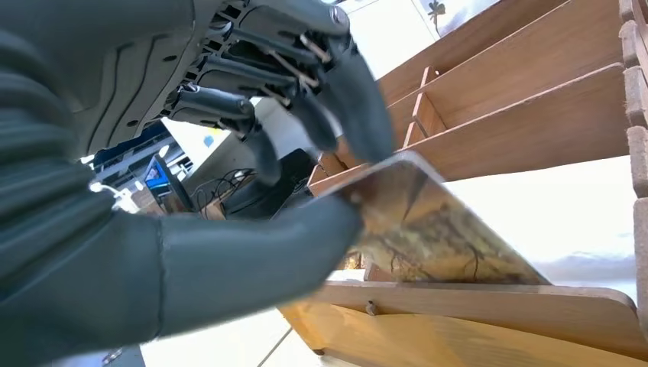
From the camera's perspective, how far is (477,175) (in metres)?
0.159

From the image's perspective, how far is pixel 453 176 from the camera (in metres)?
0.167
